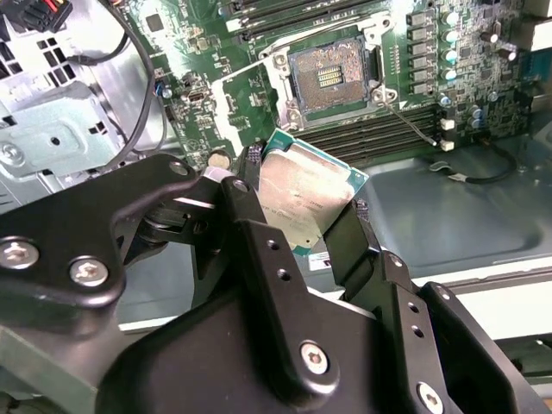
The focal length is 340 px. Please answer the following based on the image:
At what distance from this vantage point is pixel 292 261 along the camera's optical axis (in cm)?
8.7

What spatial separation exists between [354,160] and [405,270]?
20.9 cm

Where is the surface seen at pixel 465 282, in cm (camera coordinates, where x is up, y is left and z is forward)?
(-4.5, -11.1, 19.7)

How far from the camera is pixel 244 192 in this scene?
0.369 ft

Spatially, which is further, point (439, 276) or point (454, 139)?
point (454, 139)

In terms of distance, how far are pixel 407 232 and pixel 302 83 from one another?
0.143 meters

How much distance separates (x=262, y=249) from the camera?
0.085 meters

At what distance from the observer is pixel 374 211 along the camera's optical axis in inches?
10.83

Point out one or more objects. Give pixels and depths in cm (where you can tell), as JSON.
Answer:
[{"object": "green motherboard", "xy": [216, 103]}, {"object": "thin locking lever", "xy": [428, 140], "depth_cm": 30.0}, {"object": "cpu", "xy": [305, 194], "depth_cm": 15.1}]

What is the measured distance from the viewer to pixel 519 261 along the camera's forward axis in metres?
0.192

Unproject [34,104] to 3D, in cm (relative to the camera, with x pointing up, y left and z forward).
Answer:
(6.4, 15.3, 21.5)

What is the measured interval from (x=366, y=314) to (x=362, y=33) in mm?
229

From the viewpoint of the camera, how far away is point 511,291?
199 millimetres

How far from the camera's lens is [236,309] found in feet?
0.242

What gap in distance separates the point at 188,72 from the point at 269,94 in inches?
2.69

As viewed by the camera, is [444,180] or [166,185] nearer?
[166,185]

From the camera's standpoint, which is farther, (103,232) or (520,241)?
(520,241)

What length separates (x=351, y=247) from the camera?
13.7cm
